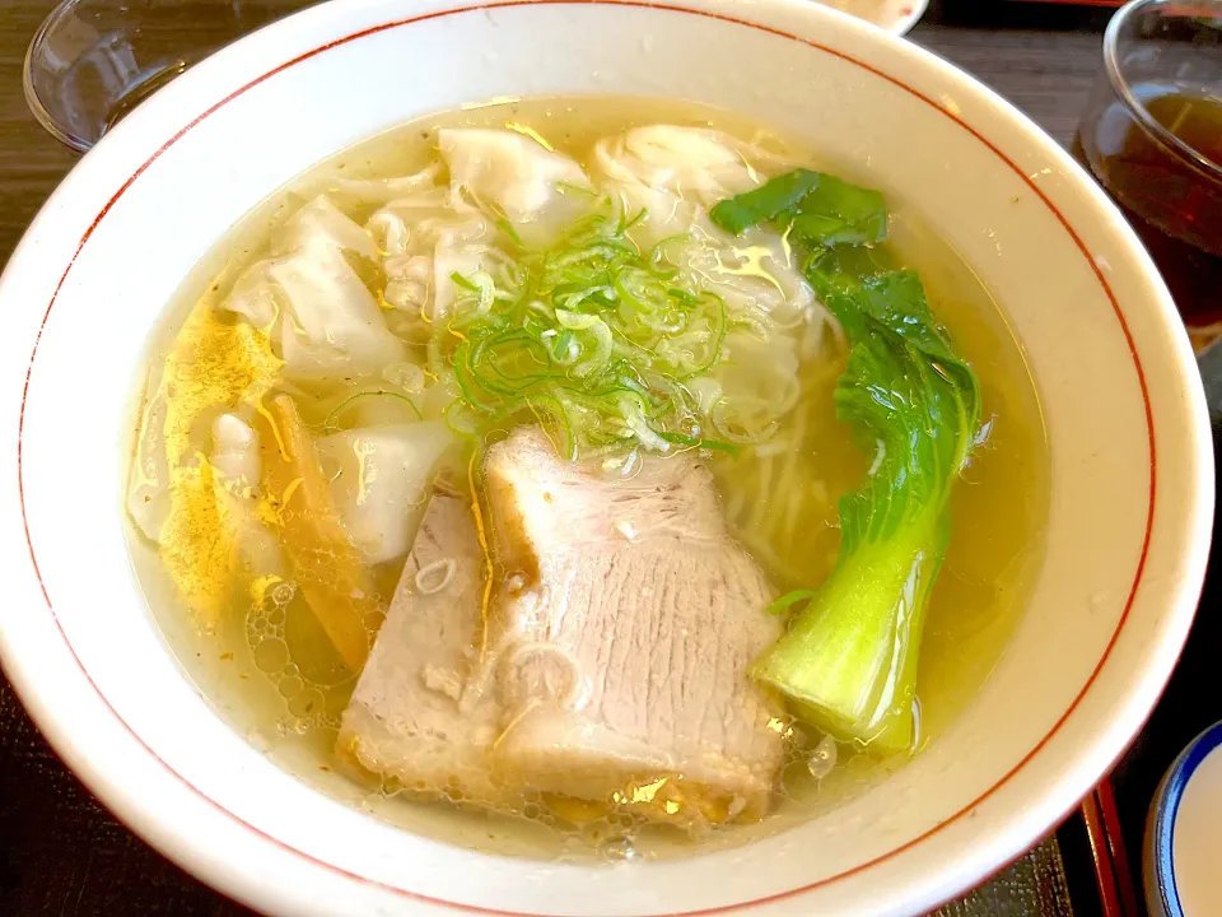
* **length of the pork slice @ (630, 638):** 3.0 inches.
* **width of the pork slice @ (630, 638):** 2.0 inches.
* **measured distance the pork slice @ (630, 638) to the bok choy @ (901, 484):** 2.3 inches.
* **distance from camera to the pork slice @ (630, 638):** 8.4 inches.
